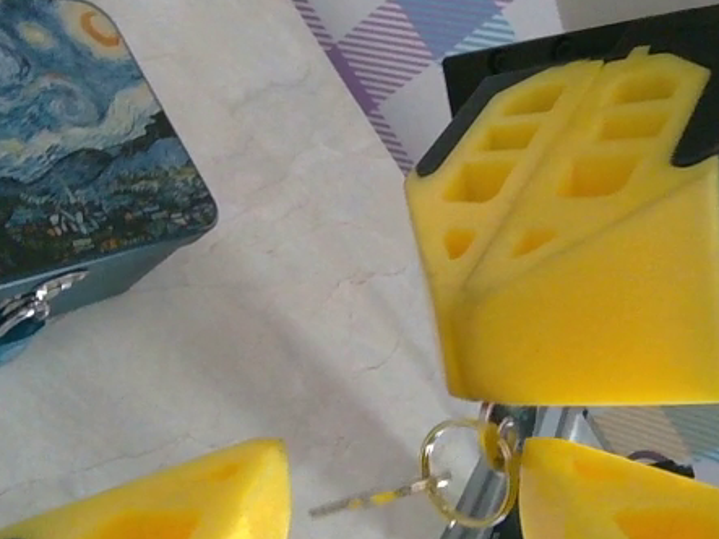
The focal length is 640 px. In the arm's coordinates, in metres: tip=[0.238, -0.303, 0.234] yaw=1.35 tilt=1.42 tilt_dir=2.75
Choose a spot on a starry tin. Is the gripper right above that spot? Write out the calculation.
Starry tin: at (38, 150)
Spot straight below the gripper: (405, 472)
Offset right in the image ≈ -0.060 m
Offset up in the image ≈ 0.159 m
Image right, in the arm's axes = (cos(yaw), sin(yaw)) = (cos(1.35), sin(1.35)) = (0.219, 0.976)
Image up, in the arm's axes = (-sin(yaw), cos(yaw)) = (-0.976, 0.219)
Move = offset right × image right + offset up × image up = -0.060 × (0.219, 0.976) + 0.159 × (-0.976, 0.219) = (-0.168, -0.024) m
New position = tip + move = (0.238, -0.303) + (-0.168, -0.024) = (0.070, -0.327) m
Length of the move = √((-0.168)² + (-0.024)²) = 0.170 m
Lined up (within 0.02 m)? 0.170 ≥ 0.02, so no
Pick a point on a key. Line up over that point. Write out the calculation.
Key: at (378, 497)
Spot straight below the gripper: (405, 472)
Offset right in the image ≈ 0.200 m (as if seen from straight overhead; perspective puts the point's pixel left of the landing spot)
Offset up in the image ≈ 0.144 m (as if seen from straight overhead; perspective puts the point's pixel below the landing spot)
Image right, in the arm's axes = (cos(yaw), sin(yaw)) = (cos(1.35), sin(1.35)) = (0.219, 0.976)
Image up, in the arm's axes = (-sin(yaw), cos(yaw)) = (-0.976, 0.219)
Move = offset right × image right + offset up × image up = 0.200 × (0.219, 0.976) + 0.144 × (-0.976, 0.219) = (-0.097, 0.227) m
New position = tip + move = (0.238, -0.303) + (-0.097, 0.227) = (0.141, -0.076) m
Length of the move = √((-0.097)² + 0.227²) = 0.247 m
Lined up before moving (within 0.02 m)? 0.247 ≥ 0.02, so no
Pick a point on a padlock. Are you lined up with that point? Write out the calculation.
Padlock: at (2, 335)
Spot straight below the gripper: (405, 472)
Offset right in the image ≈ -0.029 m
Offset up in the image ≈ 0.114 m
Image right, in the arm's axes = (cos(yaw), sin(yaw)) = (cos(1.35), sin(1.35)) = (0.219, 0.976)
Image up, in the arm's axes = (-sin(yaw), cos(yaw)) = (-0.976, 0.219)
Move = offset right × image right + offset up × image up = -0.029 × (0.219, 0.976) + 0.114 × (-0.976, 0.219) = (-0.118, -0.003) m
New position = tip + move = (0.238, -0.303) + (-0.118, -0.003) = (0.120, -0.306) m
Length of the move = √((-0.118)² + (-0.003)²) = 0.118 m
Lined up (within 0.02 m)? 0.118 ≥ 0.02, so no
